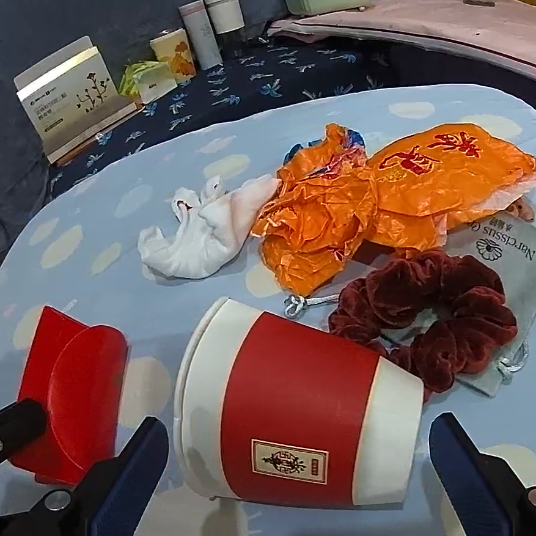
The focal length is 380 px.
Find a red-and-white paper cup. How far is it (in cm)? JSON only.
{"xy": [295, 414], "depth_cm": 12.5}
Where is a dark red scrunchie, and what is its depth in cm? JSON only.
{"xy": [390, 296], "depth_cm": 16.5}
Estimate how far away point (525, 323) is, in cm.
16.2
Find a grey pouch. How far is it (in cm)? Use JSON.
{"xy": [516, 249], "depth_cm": 17.2}
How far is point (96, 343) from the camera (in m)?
0.192
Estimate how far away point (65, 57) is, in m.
0.573
